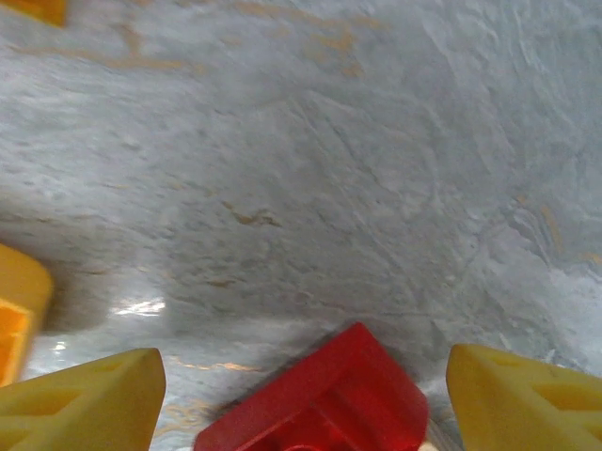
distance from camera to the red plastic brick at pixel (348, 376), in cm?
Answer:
approximately 9.1cm
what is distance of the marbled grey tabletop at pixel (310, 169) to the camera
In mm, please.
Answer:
approximately 95mm
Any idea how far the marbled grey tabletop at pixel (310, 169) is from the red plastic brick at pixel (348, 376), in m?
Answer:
approximately 0.053m
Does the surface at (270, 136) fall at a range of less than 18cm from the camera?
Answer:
yep
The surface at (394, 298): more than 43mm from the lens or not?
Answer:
yep
